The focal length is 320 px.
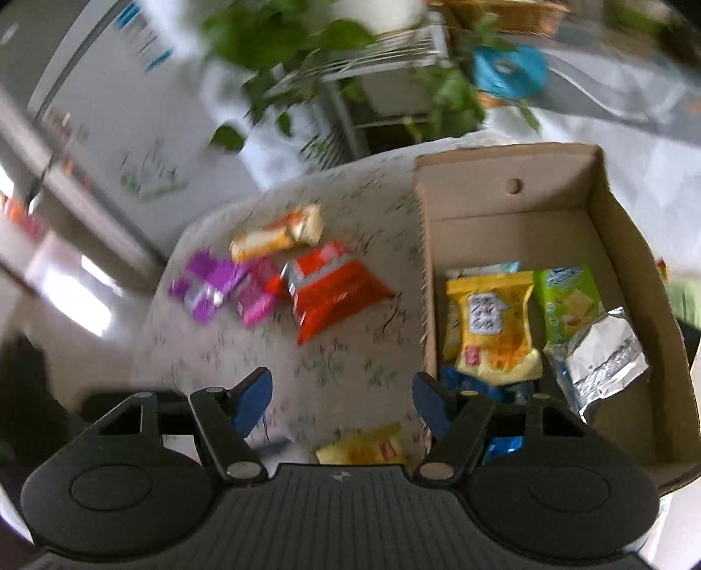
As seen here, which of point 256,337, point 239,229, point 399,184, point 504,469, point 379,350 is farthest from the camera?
point 239,229

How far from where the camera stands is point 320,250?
34.0cm

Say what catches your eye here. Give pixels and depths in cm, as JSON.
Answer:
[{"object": "cardboard box", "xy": [600, 184], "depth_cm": 22.6}, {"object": "patterned tabletop", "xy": [350, 350], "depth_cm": 30.5}]

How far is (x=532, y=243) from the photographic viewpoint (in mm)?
276

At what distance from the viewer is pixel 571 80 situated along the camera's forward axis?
273 mm

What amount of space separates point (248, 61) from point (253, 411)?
0.32m

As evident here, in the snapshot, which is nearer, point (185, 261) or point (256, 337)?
point (256, 337)

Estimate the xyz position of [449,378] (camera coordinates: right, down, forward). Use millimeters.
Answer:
(80, 58, 226)

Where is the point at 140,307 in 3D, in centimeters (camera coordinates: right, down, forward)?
(-70.3, 2.8, 99.2)

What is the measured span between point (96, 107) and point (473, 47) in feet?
1.94

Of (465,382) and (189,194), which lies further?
(189,194)

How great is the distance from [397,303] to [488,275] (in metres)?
0.10

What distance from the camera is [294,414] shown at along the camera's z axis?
11.48 inches

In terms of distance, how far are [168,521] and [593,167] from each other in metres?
0.37

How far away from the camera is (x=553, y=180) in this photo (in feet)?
0.81

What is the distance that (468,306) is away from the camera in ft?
0.79

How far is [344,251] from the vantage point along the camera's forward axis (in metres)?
0.34

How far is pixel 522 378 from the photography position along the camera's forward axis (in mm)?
202
